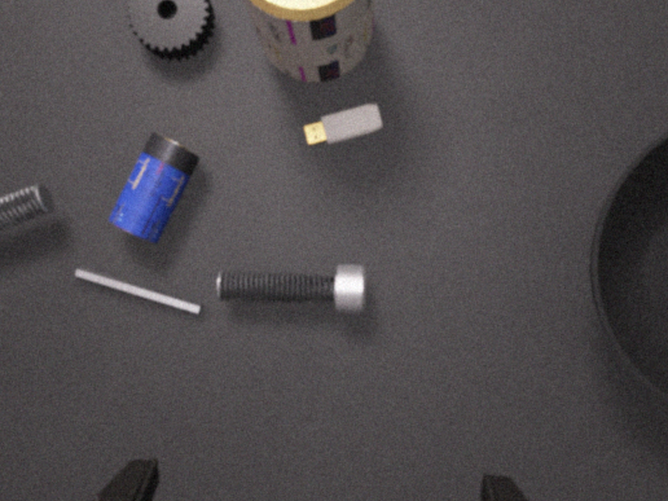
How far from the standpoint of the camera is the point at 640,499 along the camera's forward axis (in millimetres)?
409

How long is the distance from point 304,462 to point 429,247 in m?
0.160

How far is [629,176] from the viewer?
0.374 m

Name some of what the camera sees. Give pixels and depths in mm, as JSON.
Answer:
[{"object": "gear", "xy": [166, 1], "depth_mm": 415}, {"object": "can", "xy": [310, 12], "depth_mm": 318}, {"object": "bolt", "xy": [298, 288], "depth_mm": 401}, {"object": "battery", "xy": [154, 188], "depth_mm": 395}, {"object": "plug", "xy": [345, 124], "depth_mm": 418}]

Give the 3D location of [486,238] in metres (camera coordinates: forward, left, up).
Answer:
(0.419, -0.097, 0.007)

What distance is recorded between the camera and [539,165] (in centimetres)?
42.0

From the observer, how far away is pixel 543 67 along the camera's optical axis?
1.385ft

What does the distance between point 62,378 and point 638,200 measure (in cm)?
38.2

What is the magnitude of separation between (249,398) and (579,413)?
0.210 meters

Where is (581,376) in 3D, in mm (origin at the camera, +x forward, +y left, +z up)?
(413, -157, -80)

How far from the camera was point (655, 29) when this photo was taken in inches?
16.56

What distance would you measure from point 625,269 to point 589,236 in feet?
0.098

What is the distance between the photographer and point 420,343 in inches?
16.45

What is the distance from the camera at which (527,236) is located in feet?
1.372

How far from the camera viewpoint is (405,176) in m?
0.422
